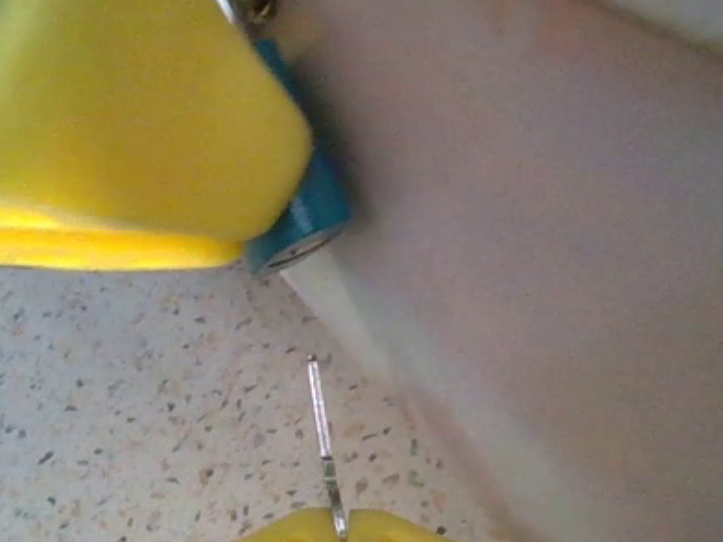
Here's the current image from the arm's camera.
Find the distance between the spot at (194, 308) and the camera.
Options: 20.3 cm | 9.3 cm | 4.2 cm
20.3 cm
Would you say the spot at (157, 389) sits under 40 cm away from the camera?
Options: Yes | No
Yes
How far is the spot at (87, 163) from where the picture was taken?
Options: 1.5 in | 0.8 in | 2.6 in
2.6 in
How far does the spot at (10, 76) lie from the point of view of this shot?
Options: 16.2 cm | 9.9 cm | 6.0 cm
6.0 cm
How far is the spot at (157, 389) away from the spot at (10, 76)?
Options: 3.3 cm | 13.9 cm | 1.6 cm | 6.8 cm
13.9 cm
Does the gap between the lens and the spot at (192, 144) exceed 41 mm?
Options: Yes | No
Yes
